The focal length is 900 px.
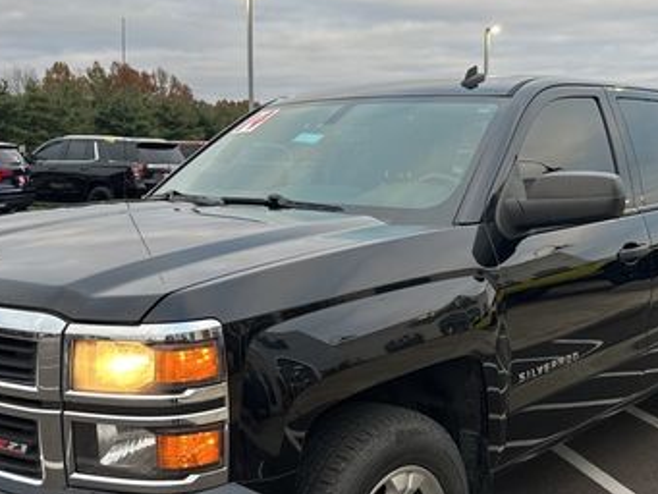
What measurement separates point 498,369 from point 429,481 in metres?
0.48

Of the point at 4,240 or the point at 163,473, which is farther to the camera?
the point at 4,240

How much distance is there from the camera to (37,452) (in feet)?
7.39

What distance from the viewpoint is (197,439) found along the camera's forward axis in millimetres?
2179

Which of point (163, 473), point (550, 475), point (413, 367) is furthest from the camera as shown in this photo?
point (550, 475)

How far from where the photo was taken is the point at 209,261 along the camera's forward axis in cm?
249

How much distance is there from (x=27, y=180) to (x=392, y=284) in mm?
17217

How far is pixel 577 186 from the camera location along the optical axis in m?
3.01

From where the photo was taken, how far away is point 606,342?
376 centimetres

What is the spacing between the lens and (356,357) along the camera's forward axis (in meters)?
2.49

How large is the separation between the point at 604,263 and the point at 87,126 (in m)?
46.9

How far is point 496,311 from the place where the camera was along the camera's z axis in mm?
3027

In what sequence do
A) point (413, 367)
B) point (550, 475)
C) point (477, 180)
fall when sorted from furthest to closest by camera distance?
point (550, 475)
point (477, 180)
point (413, 367)

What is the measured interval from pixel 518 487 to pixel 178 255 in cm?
259

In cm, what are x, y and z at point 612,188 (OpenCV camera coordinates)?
(97, -20, 307)

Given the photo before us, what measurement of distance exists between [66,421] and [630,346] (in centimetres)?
266

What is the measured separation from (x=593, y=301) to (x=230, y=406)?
192cm

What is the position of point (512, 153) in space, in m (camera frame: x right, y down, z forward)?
(0.68, -0.34, 3.35)

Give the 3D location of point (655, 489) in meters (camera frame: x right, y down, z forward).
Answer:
(1.63, 1.21, 4.38)

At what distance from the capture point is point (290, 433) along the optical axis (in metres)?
2.34

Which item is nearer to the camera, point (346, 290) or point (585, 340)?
point (346, 290)

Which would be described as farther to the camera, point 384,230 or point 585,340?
point 585,340

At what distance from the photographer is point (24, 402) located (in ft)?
7.33
